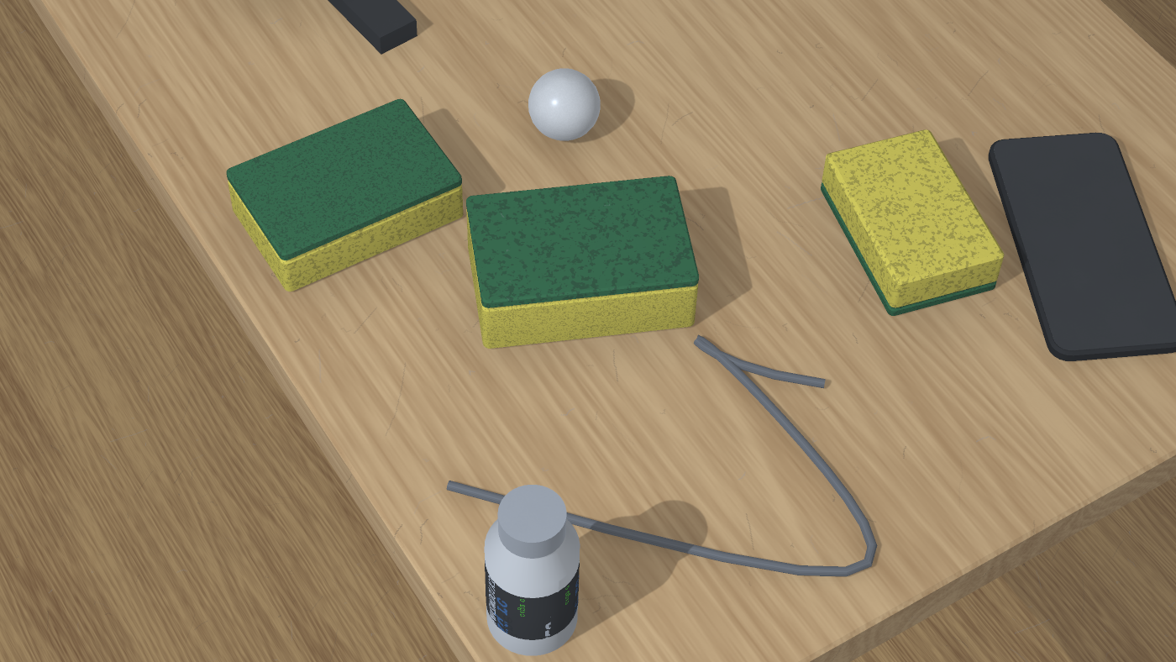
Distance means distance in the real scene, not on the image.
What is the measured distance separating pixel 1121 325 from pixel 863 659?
85.9cm

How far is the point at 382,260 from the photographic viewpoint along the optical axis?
1107 millimetres

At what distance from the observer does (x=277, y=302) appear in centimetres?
108.8

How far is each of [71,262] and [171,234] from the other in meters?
0.10

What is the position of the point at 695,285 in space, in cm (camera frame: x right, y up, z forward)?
(5.4, 2.3, 105.5)

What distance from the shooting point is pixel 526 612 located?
0.93m

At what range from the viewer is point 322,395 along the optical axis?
105.2 cm

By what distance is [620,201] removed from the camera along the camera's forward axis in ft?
3.55

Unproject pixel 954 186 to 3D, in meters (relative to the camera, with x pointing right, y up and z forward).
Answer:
(0.195, 0.077, 1.109)

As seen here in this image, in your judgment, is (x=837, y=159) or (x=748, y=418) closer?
(x=748, y=418)

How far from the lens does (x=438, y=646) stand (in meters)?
1.88

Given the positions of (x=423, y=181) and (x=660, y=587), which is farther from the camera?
(x=423, y=181)

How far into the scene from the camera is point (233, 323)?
2.10 metres

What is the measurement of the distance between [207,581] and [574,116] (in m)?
0.93

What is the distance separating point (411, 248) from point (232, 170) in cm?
10.2

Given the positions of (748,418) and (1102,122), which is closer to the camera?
(748,418)

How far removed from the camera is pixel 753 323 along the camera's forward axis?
3.565 feet
